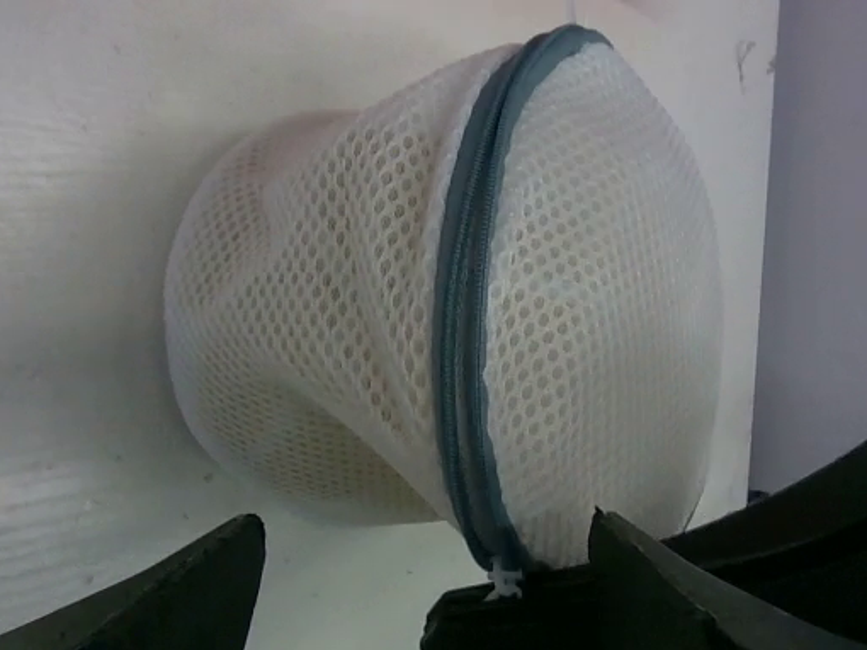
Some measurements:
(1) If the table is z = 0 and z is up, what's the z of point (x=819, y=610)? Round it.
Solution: 20cm
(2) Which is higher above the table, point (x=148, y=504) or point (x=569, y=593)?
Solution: point (x=569, y=593)
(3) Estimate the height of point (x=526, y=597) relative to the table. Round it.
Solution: 14cm
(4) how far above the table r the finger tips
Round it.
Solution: 13cm
